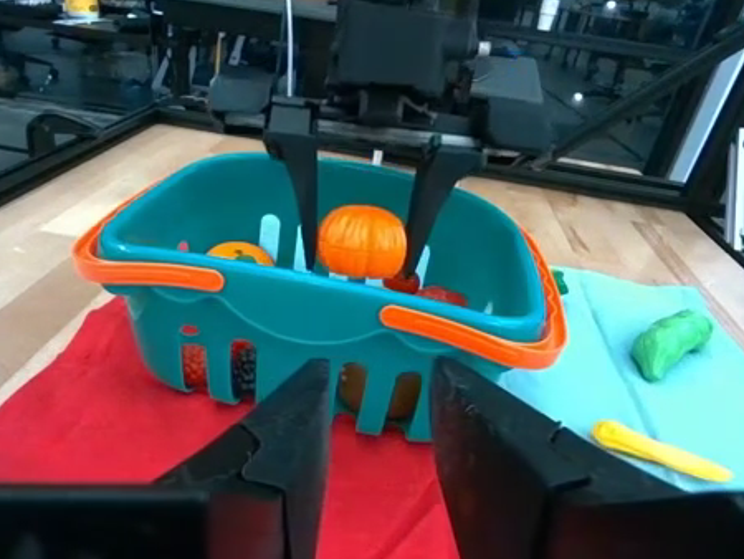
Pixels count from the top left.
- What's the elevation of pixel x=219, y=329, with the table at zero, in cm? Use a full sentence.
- Measured up from the table, pixel x=219, y=329 is at 6.6 centimetres.
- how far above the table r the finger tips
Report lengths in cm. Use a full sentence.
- The fingertips are 14.7 centimetres off the table.
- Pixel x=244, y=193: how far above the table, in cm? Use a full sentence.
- Measured up from the table, pixel x=244, y=193 is at 7.6 centimetres.
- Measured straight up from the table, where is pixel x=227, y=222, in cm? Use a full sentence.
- Pixel x=227, y=222 is 5.7 centimetres above the table.
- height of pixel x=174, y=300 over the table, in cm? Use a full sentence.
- Measured up from the table, pixel x=174, y=300 is at 7.8 centimetres.
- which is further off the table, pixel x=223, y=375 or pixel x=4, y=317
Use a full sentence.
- The one that's higher is pixel x=223, y=375.
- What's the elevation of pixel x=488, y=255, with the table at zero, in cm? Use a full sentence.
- Measured up from the table, pixel x=488, y=255 is at 7.5 centimetres.
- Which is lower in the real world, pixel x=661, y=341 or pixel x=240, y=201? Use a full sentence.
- The one that's lower is pixel x=661, y=341.
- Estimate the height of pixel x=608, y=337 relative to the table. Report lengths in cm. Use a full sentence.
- Measured up from the table, pixel x=608, y=337 is at 0.0 centimetres.
